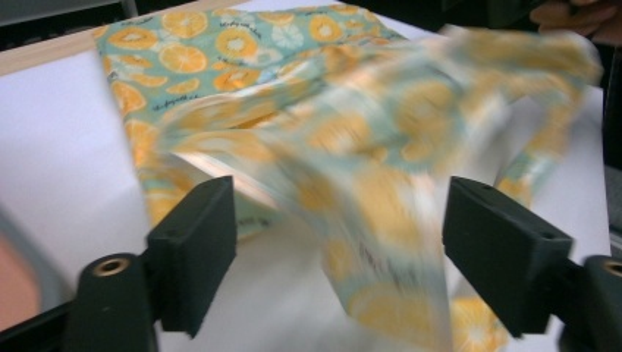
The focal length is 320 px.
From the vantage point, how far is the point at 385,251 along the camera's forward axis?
0.117m

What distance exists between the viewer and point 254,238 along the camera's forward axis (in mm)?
206

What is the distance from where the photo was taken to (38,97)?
27.5 centimetres

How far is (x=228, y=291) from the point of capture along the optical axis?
0.592 ft

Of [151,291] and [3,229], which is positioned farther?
[3,229]

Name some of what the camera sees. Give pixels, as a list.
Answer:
- patterned cloth [382,147]

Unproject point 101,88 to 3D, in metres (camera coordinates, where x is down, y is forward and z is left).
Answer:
(-0.082, 0.295, 0.195)

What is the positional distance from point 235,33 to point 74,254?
0.302 meters

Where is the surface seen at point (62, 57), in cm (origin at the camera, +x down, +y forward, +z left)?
(-12.2, 32.5, 25.6)

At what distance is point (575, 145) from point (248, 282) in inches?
13.45

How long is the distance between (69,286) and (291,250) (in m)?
0.124

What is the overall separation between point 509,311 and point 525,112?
0.332 m

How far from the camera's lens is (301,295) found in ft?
0.602

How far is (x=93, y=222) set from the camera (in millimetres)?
200

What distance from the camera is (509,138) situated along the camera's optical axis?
0.984 ft

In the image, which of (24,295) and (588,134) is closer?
(24,295)

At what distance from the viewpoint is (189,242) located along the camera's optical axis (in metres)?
0.069
